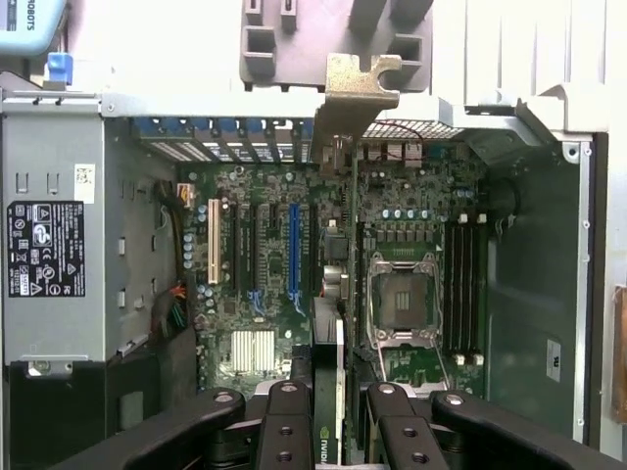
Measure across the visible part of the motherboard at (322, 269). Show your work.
Physical size ≈ 31.7 cm
Edge pixels: (184, 269), (485, 269)
Size in the image = 485 - 184 = 301 px
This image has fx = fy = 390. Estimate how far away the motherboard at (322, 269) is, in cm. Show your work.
Distance = focal length * physical size / size in the image = 390 * 31.7 / 301 = 41.1 cm
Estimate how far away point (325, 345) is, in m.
0.132
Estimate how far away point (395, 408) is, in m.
0.096
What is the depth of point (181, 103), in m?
0.251
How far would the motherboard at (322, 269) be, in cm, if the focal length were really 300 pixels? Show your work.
Distance = focal length * physical size / size in the image = 300 * 31.7 / 301 = 31.6 cm
